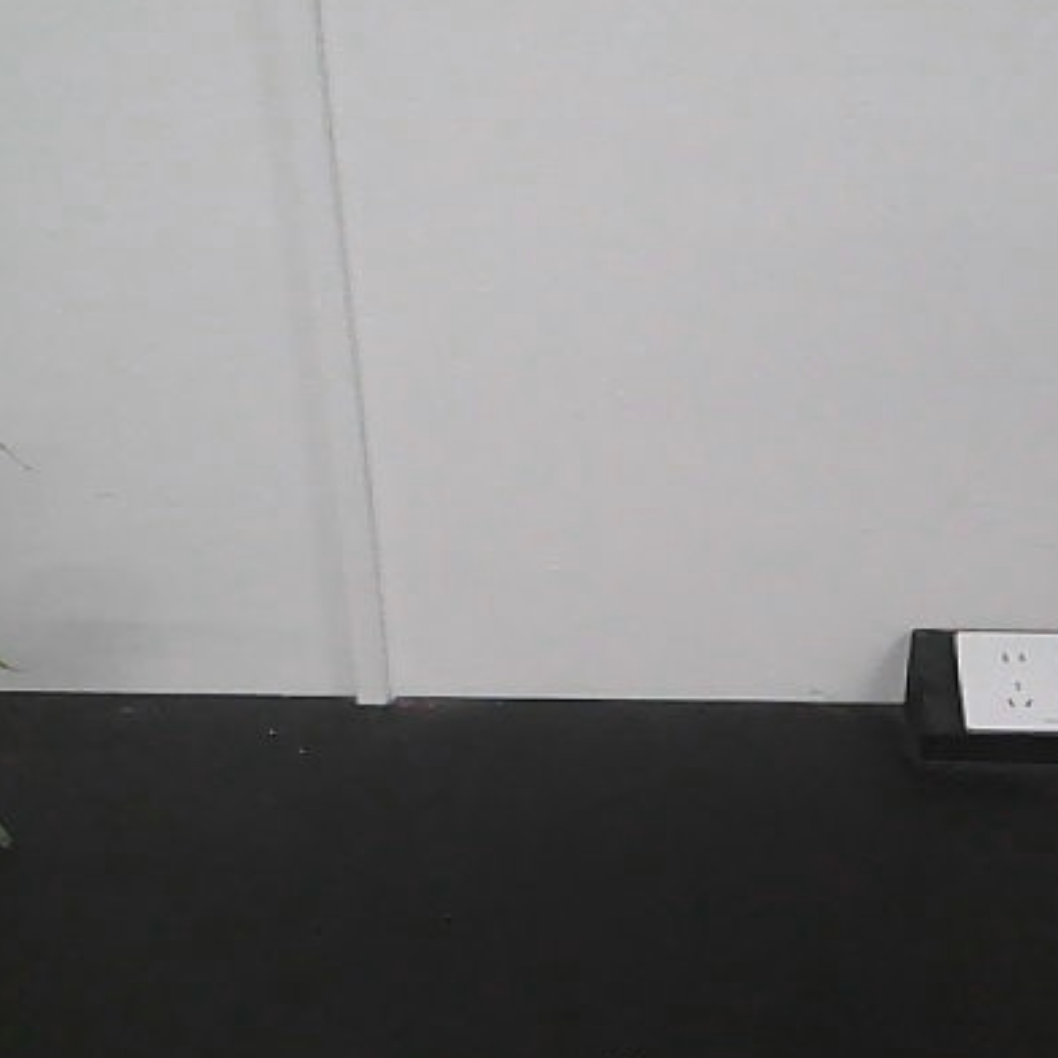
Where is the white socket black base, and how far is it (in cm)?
(1035, 697), 99.6 cm
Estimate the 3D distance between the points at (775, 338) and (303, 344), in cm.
34.5
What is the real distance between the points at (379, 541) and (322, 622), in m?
0.092
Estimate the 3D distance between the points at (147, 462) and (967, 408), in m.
0.626
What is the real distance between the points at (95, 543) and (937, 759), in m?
0.681
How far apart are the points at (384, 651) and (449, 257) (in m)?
0.316
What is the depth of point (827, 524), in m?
1.020
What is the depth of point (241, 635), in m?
1.075
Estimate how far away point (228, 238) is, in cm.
94.9
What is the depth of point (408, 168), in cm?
92.0
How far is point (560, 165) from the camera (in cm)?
91.5
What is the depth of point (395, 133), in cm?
91.3
